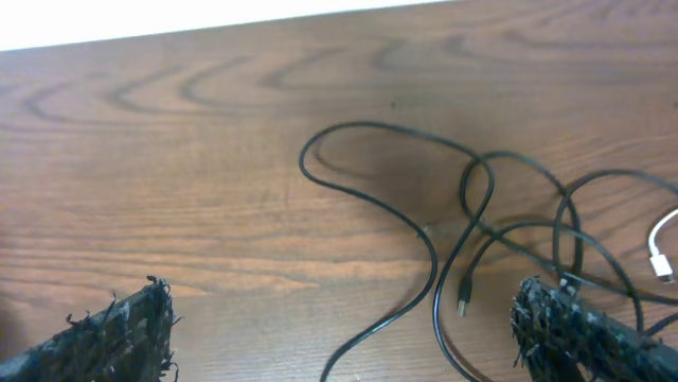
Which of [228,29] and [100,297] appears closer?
[100,297]

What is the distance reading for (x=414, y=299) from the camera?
0.317 meters

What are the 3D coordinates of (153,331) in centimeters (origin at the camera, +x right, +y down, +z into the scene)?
(-4.7, 3.7, 8.9)

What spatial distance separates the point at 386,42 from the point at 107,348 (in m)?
0.433

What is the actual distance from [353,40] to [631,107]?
0.325 meters

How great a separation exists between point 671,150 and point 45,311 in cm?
65.7

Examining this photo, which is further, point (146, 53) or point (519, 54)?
point (146, 53)

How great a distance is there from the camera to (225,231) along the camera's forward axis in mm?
355

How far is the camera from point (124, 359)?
0.264 feet

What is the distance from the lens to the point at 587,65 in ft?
1.306

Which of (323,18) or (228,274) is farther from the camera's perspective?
(323,18)

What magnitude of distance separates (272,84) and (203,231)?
0.632ft

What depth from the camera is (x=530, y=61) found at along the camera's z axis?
1.332ft

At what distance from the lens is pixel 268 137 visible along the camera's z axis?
39.3cm

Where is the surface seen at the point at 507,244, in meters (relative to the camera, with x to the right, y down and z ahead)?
(0.165, 0.053, 0.328)

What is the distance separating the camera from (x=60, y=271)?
0.352m

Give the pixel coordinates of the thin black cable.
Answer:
[432,265]

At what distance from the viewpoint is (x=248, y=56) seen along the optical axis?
437 millimetres
